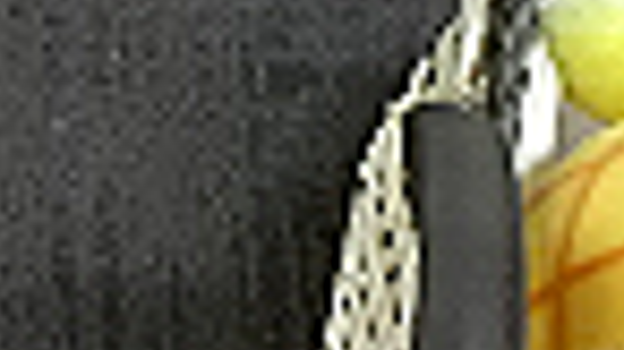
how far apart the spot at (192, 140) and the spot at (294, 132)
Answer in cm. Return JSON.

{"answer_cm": 4.4}

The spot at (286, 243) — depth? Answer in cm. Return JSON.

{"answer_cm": 32.3}

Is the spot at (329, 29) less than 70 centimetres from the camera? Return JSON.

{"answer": true}

